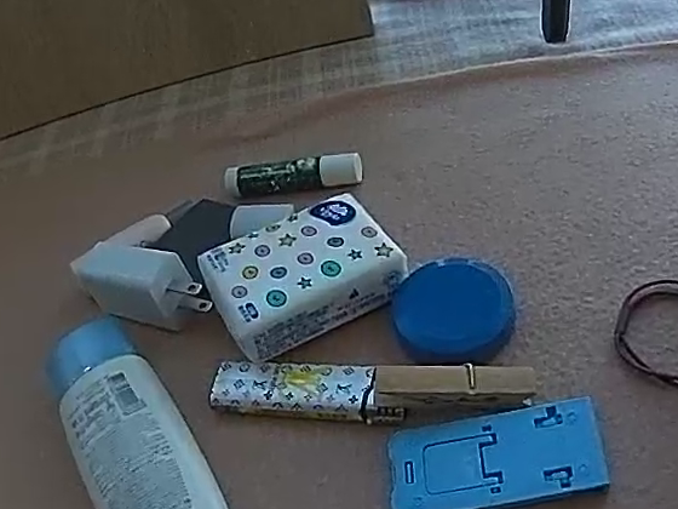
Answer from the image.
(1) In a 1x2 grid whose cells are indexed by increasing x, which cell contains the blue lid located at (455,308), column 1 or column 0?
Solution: Column 1
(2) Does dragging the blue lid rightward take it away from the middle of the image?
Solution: Yes
